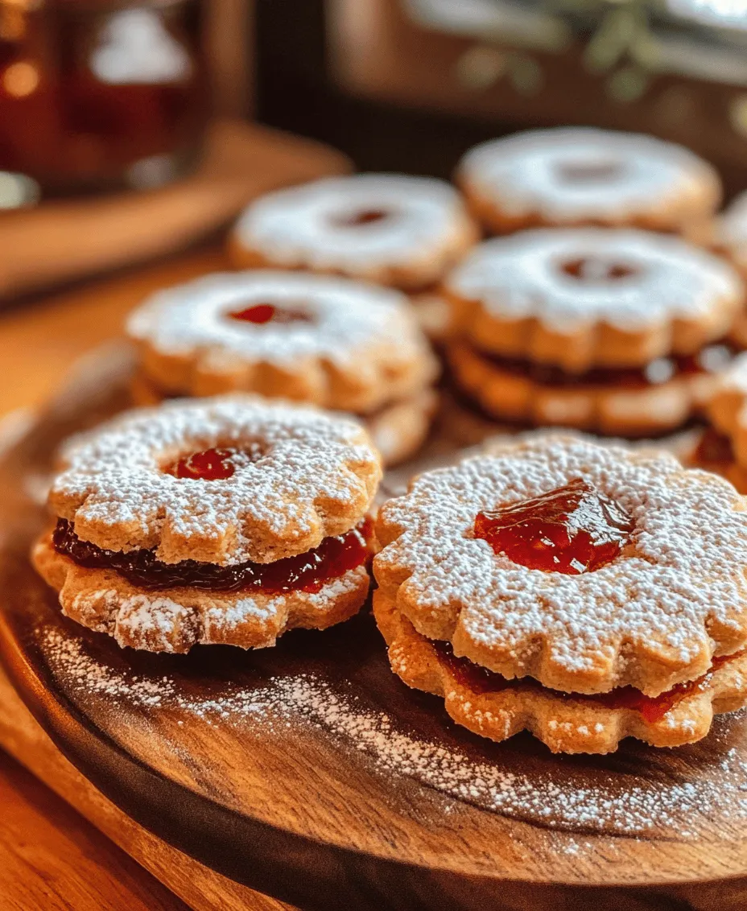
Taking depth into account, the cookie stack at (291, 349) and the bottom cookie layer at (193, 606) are 10 cm apart.
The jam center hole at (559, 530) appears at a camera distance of 29 cm.
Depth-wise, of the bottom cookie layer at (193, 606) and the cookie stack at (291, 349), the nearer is the bottom cookie layer.
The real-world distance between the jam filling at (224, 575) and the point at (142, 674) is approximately 2 cm.
